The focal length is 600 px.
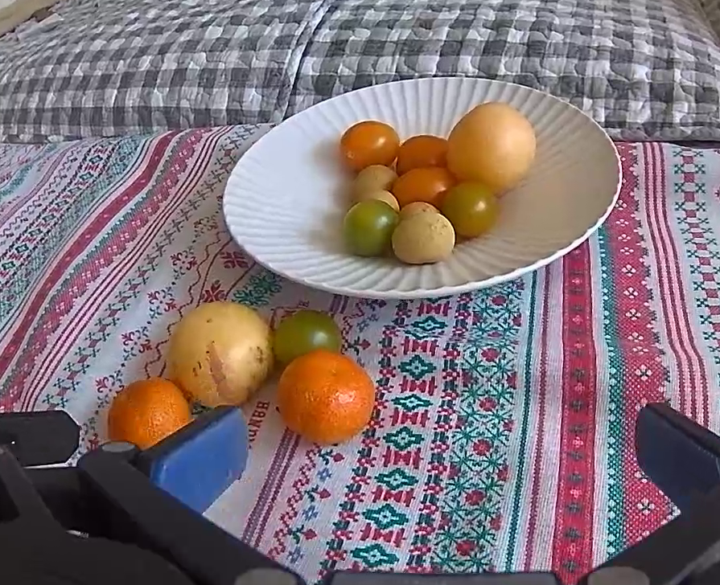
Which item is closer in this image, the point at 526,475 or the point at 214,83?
the point at 526,475

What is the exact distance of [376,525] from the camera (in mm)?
207

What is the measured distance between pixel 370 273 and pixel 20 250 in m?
0.282

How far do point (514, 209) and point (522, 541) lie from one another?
6.94 inches

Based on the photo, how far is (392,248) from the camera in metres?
0.286

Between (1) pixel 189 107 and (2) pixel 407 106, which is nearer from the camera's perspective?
(2) pixel 407 106

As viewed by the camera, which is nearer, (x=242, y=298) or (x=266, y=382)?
(x=266, y=382)

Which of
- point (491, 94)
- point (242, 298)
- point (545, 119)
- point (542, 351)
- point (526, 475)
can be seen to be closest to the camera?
point (526, 475)

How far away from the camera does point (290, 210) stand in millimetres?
322

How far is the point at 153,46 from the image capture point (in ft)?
1.614

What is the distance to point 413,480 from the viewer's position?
0.221 meters

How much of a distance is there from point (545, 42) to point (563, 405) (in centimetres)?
27.1

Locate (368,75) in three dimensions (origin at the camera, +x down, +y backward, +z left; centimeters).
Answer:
(-15.8, -41.7, -0.4)

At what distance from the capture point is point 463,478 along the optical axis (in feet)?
0.707

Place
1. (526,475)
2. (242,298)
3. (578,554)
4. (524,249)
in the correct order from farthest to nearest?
(242,298) → (524,249) → (526,475) → (578,554)

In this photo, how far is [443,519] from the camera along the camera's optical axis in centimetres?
20.4

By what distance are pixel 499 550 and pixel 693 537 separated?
136 millimetres

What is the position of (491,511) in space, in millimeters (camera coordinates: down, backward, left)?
(79, -201, -45)

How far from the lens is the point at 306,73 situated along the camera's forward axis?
1.428ft

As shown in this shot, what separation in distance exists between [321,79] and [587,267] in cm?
25.6

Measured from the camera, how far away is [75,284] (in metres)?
0.334

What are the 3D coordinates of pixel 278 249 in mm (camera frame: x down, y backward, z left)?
(-20, -285, 39)

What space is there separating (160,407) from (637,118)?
316 mm
